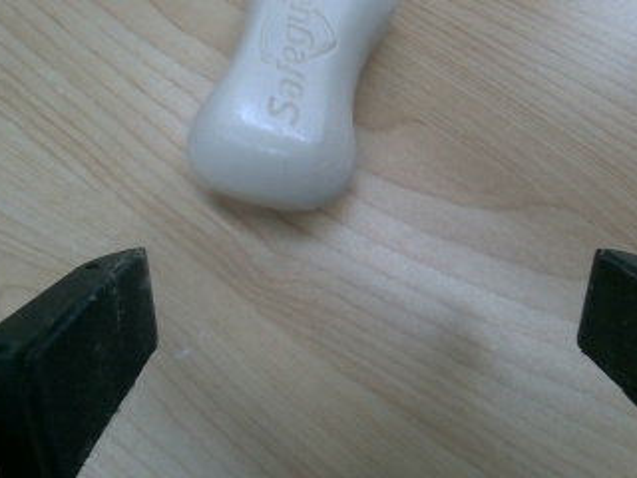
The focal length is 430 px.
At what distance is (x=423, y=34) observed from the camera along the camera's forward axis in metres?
0.16

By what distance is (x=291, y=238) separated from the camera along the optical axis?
0.14m

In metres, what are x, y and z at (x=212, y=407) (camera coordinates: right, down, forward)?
(-0.032, 0.051, 0.131)

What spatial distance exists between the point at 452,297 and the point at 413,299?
0.01 meters

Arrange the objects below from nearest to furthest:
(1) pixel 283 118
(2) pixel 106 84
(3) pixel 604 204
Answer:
(1) pixel 283 118, (3) pixel 604 204, (2) pixel 106 84

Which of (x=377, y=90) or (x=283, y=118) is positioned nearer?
(x=283, y=118)

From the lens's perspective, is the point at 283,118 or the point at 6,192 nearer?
the point at 283,118

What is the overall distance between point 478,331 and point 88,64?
0.17 meters

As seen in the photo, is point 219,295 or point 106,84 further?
point 106,84

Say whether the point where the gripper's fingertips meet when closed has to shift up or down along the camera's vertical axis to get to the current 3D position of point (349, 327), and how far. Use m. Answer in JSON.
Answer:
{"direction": "down", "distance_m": 0.021}

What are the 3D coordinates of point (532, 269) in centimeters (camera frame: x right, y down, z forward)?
(6.9, 1.0, 13.6)

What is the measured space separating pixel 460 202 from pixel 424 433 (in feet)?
0.24

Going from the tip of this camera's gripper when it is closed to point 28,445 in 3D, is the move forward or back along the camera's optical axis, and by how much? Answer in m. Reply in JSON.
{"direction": "back", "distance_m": 0.054}

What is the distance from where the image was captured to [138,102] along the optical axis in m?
0.16

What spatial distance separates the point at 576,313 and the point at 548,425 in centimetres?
3.5

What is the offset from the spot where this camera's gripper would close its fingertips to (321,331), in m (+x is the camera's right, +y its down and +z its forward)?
(-0.011, 0.022, 0.023)

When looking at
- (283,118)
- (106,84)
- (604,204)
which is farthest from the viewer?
(106,84)

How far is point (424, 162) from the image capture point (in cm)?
14.7

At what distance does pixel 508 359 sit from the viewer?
130 millimetres

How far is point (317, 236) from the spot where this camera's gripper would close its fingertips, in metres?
0.03

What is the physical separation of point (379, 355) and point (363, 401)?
1.4cm

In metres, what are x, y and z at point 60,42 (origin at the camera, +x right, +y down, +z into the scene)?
(-0.098, -0.074, 0.166)

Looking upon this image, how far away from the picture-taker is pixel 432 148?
14.8 cm

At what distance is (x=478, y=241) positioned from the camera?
139 mm

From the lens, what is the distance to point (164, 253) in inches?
5.65

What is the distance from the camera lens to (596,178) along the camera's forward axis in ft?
0.47

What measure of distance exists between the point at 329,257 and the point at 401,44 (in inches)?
3.32
